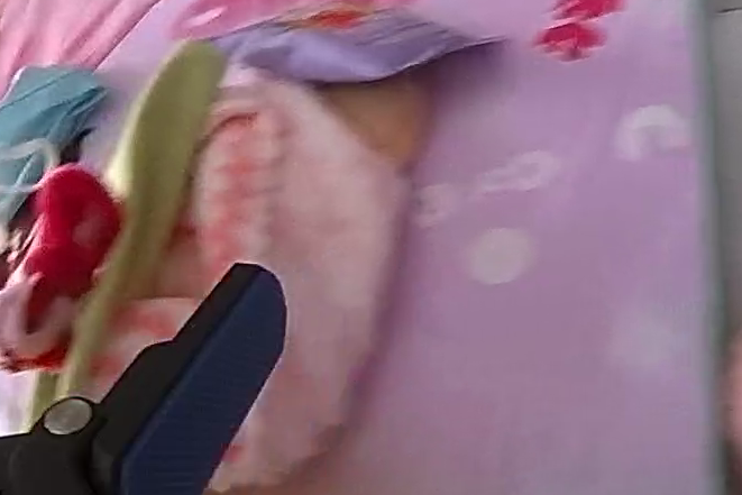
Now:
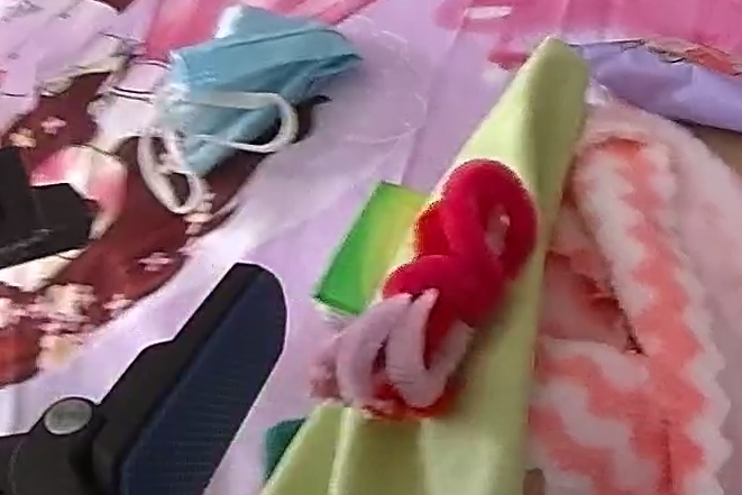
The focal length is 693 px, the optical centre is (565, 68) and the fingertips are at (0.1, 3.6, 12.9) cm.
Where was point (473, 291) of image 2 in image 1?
[66, 273]
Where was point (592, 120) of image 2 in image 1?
[218, 102]
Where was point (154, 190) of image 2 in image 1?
out of view
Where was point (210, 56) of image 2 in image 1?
out of view
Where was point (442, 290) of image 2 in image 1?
[41, 274]
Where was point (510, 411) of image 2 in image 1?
[80, 358]
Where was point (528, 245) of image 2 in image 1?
[113, 230]
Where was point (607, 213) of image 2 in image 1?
[205, 186]
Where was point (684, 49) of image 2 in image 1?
[311, 14]
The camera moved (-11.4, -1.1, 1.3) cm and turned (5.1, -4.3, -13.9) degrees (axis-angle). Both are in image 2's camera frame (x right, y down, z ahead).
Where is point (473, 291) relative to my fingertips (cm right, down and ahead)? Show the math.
In image 1: (66, 273)
Lens distortion: too large to triangulate
Depth by eye ≈ 13.2 cm
Right of the camera ≈ -1.8 cm
Down from the camera ≈ 4.4 cm
Offset = (right, down, depth) - fingertips = (-1.8, 4.4, 13.2) - (0.1, 3.6, 12.9) = (-1.9, 0.8, 0.3) cm
Would the fingertips close on that exact spot? yes
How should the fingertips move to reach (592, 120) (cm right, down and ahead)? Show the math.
In image 1: (218, 102)
Lens distortion: too large to triangulate
Depth by eye ≈ 21.3 cm
Right of the camera = (x - centre x) × depth / focal length = (592 - 565) × 21.3 / 693 = 0.8 cm
Down from the camera = (y - centre y) × depth / focal length = (120 - 68) × 21.3 / 693 = 1.6 cm
Offset = (right, down, depth) - fingertips = (0.8, 1.6, 21.3) - (0.1, 3.6, 12.9) = (0.7, -2.0, 8.4) cm
Would the fingertips close on that exact spot? no
